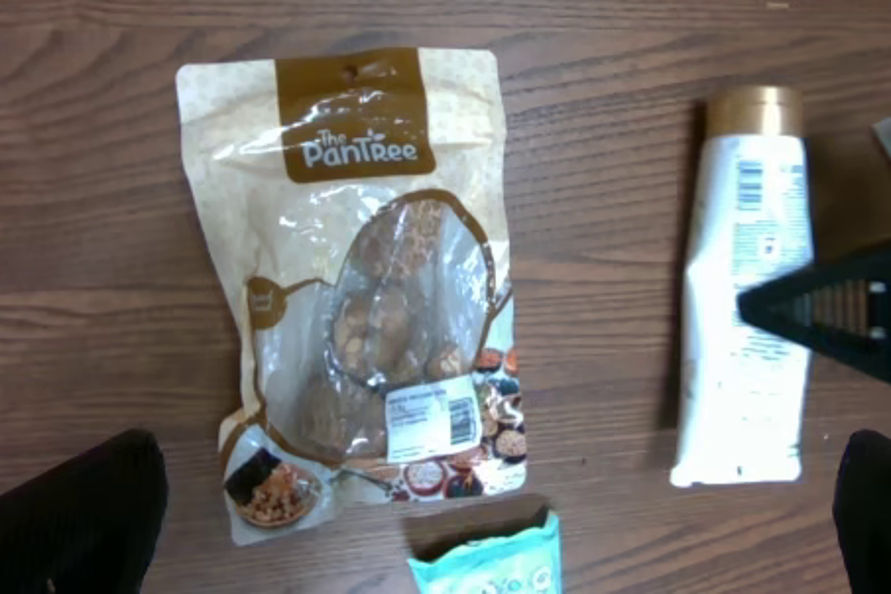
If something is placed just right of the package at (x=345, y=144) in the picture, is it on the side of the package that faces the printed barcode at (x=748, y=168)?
yes

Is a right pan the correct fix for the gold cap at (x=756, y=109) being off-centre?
yes

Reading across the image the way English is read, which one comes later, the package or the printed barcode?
the printed barcode

